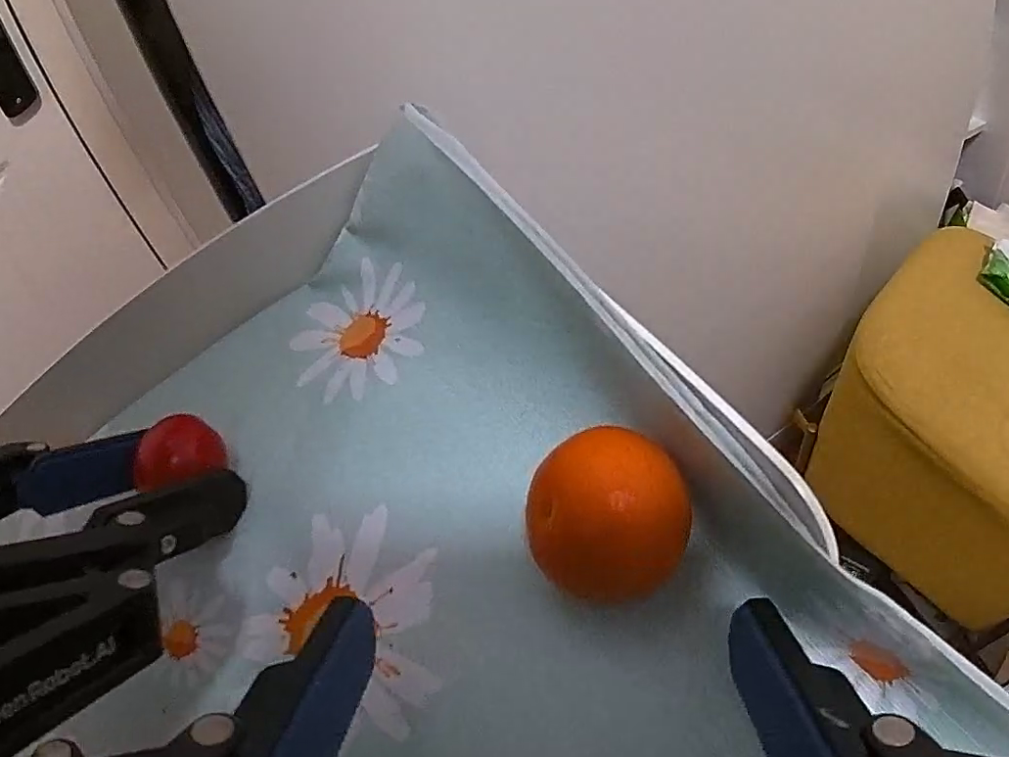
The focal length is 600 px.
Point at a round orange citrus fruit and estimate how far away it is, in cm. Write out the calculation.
Position in the image: (607, 511)
Edge pixels: (580, 599), (636, 432)
Apparent size = sqrt((636 - 580)^2 + (599 - 432)^2) = 176 px
True size: about 3.6 cm
Depth = focal length * true size / apparent size = 600 * 3.6 / 176 = 12.3 cm
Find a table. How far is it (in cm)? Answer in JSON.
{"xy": [702, 413], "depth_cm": 10.8}
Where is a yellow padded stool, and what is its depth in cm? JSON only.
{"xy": [986, 413], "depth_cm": 48.8}
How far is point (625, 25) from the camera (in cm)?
28.3
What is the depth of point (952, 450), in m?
0.490
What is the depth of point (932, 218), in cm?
78.1
